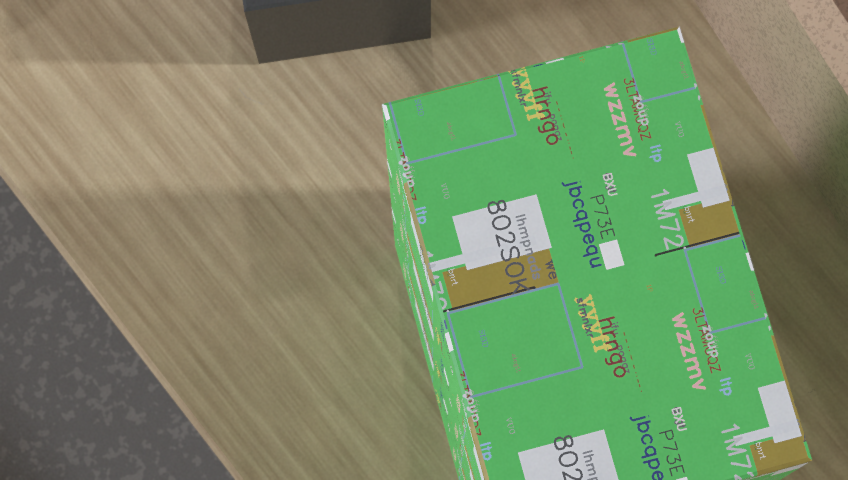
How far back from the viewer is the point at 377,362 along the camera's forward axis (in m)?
0.622

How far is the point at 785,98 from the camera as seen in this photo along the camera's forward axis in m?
0.612

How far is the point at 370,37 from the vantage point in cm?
63.1

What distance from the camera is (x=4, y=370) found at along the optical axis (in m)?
1.556

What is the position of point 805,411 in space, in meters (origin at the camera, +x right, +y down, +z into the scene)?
(0.110, 0.049, 0.618)

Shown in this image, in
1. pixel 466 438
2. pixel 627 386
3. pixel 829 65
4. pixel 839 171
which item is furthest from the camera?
pixel 839 171

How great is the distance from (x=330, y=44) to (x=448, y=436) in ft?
0.398

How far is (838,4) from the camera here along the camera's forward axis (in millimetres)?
640

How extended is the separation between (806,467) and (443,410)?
0.356 feet

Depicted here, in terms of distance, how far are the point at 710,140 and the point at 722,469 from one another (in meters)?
0.073

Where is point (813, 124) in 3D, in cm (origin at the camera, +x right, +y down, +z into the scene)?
(10.9, -3.2, 60.1)

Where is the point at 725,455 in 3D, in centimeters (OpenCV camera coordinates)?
(6.5, 4.6, 45.9)

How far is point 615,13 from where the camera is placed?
64.3cm

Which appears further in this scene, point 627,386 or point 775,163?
point 775,163

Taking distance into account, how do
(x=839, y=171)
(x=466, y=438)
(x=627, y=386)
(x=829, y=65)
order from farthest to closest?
(x=839, y=171) → (x=829, y=65) → (x=466, y=438) → (x=627, y=386)

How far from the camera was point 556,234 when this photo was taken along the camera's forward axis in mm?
469

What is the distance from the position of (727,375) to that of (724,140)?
184 millimetres

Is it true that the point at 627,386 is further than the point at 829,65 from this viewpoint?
No

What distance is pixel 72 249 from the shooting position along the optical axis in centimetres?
62.9

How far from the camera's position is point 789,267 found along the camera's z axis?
627 millimetres

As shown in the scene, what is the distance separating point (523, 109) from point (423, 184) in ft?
0.092
